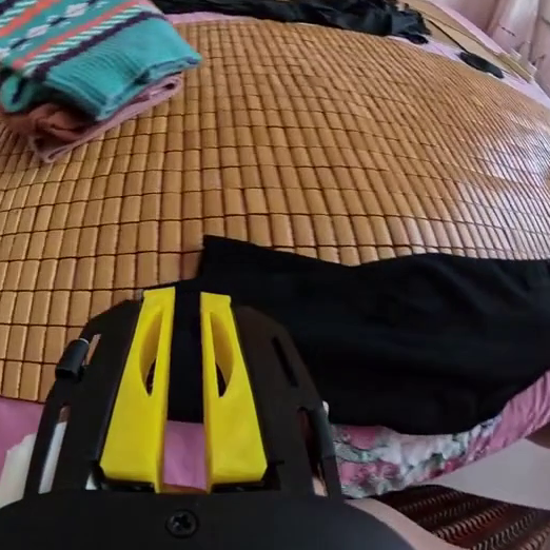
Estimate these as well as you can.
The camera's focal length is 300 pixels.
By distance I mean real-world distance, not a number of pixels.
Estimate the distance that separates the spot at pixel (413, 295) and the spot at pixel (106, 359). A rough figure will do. 320 mm
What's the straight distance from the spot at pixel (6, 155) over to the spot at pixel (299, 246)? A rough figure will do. 499 mm
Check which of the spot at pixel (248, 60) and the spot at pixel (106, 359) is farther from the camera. the spot at pixel (248, 60)
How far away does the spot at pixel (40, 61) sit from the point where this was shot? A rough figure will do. 249 mm
